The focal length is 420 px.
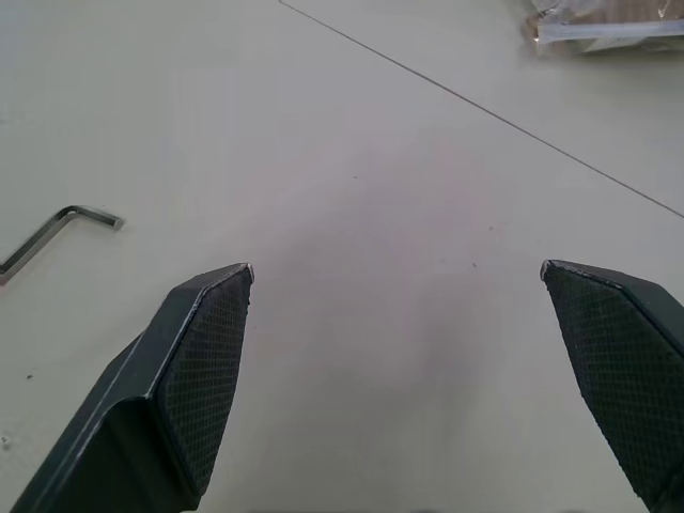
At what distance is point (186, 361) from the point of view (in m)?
0.065

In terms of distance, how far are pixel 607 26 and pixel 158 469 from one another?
39.5 centimetres

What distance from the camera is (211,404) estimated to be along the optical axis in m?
0.074

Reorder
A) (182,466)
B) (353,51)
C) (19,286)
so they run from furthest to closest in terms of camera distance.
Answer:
1. (353,51)
2. (19,286)
3. (182,466)

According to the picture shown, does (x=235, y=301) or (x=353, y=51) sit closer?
(x=235, y=301)

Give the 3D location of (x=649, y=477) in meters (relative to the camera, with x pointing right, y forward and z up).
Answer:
(0.050, 0.067, -0.036)

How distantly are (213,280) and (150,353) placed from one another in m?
0.022

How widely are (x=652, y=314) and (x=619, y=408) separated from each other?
0.76 inches

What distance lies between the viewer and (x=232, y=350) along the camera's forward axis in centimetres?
8.9

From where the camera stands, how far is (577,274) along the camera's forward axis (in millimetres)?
87

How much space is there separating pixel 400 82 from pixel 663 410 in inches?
10.59

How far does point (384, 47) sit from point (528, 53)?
124 mm

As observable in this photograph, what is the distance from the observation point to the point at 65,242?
0.181 m

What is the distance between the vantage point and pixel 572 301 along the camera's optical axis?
3.56 inches

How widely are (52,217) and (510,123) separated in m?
0.273

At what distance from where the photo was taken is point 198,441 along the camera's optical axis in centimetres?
6.8

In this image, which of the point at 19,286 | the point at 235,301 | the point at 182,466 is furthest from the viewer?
the point at 19,286

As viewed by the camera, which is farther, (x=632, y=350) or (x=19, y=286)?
(x=19, y=286)

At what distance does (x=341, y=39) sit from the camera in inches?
11.93

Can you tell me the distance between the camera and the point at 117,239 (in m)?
0.184

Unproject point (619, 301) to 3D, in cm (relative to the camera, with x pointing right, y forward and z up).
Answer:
(4.9, 7.2, -0.8)

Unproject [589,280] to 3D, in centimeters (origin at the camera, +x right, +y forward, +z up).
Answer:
(5.0, 8.3, -0.5)

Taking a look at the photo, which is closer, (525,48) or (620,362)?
(620,362)
